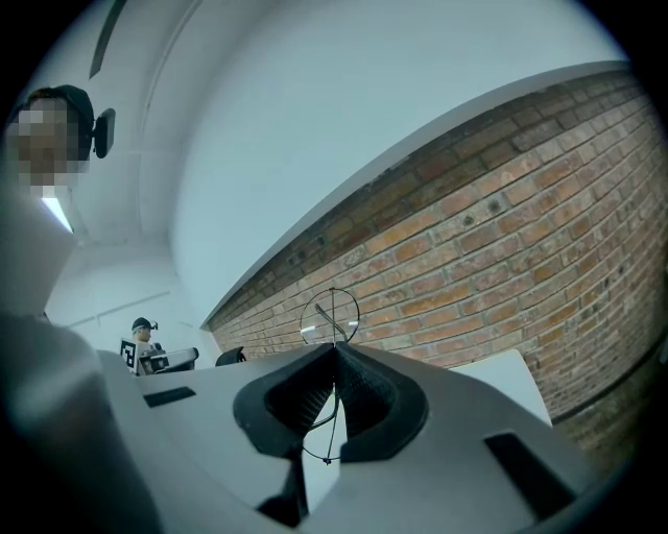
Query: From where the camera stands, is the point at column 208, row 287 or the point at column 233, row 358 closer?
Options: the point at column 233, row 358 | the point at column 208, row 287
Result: the point at column 233, row 358
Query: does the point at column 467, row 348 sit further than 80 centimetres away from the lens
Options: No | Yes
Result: No
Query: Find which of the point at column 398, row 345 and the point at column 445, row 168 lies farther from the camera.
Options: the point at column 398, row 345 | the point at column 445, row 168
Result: the point at column 398, row 345
